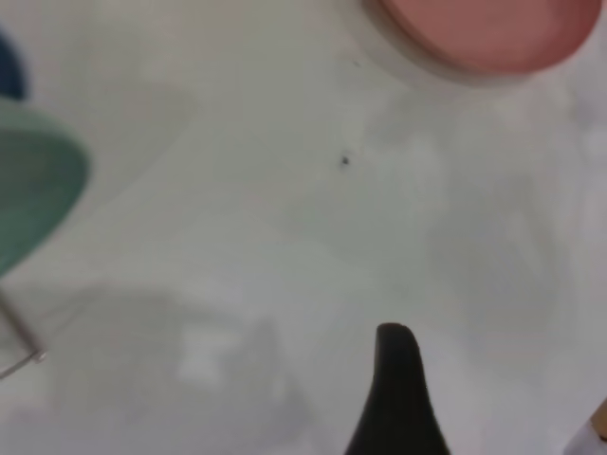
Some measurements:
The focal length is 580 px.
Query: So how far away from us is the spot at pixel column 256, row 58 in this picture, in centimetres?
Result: Roughly 34.7 cm.
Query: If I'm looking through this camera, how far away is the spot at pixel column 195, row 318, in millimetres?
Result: The depth is 313 mm.
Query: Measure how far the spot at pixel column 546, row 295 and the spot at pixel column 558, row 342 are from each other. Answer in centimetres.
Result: Straight line: 3.3 cm.
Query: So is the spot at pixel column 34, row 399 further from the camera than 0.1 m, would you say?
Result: yes
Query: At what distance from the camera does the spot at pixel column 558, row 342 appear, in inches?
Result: Close to 15.7 in.
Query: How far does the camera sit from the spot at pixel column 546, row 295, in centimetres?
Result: It's roughly 40.1 cm from the lens.
